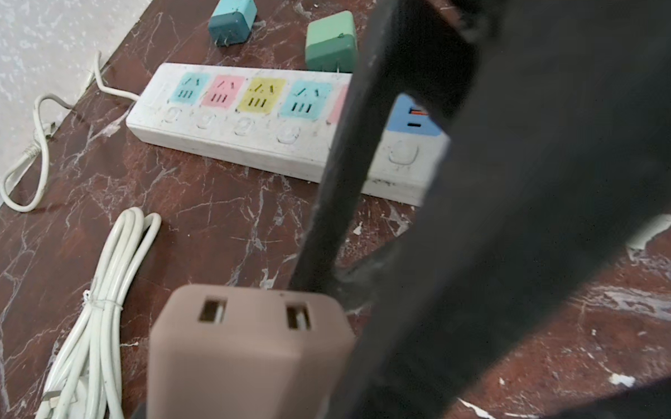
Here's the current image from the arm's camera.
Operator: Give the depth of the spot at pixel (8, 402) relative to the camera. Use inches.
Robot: 10.3 inches
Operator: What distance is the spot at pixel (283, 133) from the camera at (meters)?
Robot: 0.280 meters
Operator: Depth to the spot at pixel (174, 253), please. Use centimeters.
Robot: 29.3 centimeters
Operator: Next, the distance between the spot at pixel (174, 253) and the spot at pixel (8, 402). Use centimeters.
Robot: 18.2 centimeters
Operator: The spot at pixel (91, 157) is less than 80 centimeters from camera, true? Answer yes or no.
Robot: yes
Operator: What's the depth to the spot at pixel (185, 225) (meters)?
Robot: 0.302 meters
